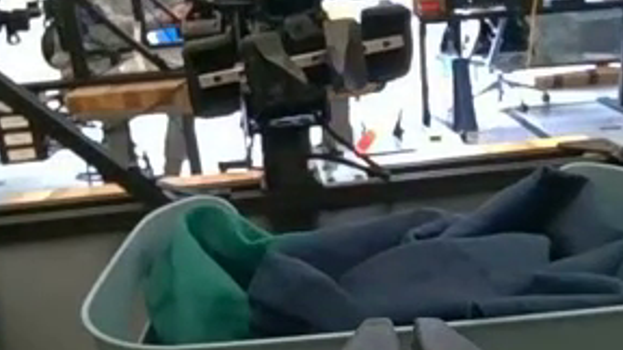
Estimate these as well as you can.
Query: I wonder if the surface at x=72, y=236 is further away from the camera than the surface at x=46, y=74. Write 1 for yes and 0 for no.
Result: 0
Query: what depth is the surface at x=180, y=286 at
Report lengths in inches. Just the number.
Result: 12.7
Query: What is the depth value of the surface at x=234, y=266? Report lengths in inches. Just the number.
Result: 14.2
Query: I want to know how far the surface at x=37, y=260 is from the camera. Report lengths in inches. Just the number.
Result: 27.2
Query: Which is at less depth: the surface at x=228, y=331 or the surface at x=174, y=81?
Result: surface at x=228, y=331
